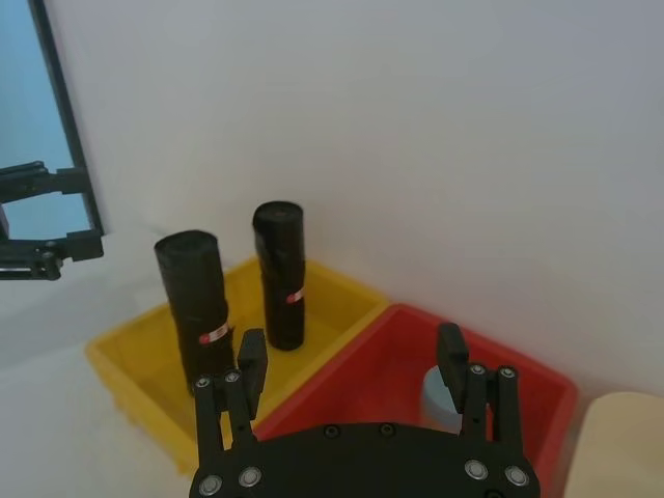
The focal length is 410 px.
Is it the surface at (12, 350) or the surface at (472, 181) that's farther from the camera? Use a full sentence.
Between the surface at (12, 350) and the surface at (472, 181), the more distant from the lens is the surface at (12, 350).
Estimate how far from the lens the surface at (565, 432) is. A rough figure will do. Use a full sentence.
The estimated depth of the surface at (565, 432) from the camera is 30 cm.
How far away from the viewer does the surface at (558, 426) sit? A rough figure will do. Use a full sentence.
The camera is separated from the surface at (558, 426) by 30 cm.
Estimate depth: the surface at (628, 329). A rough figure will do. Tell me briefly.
The surface at (628, 329) sits 32 cm from the camera.
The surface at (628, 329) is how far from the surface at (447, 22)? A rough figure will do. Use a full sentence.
Going straight from the surface at (447, 22) to the surface at (628, 329) covers 28 cm.
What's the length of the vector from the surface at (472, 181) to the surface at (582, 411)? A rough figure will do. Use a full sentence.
Taking depth into account, the surface at (472, 181) and the surface at (582, 411) are 22 cm apart.
